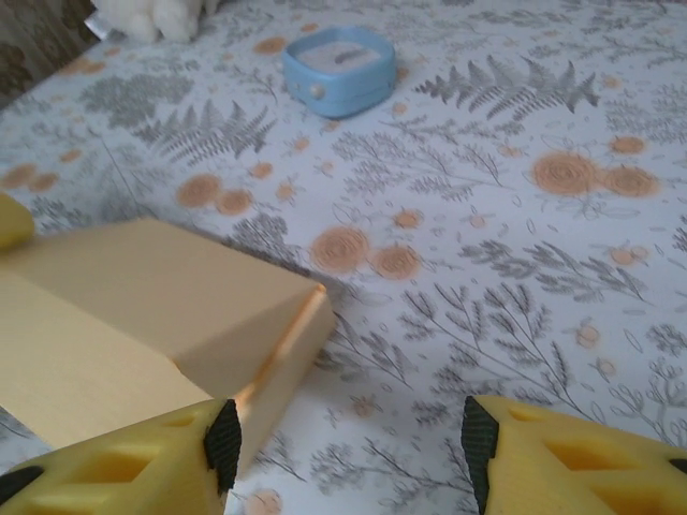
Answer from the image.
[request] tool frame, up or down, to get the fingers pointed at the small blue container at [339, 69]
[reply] up
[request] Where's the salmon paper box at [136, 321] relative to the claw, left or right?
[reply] left
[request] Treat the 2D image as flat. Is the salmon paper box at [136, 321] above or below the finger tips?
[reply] Above
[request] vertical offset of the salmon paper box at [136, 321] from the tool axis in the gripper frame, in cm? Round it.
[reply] 2 down
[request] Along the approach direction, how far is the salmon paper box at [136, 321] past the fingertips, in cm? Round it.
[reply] 7
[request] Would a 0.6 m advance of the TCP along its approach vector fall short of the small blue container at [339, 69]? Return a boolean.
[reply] False
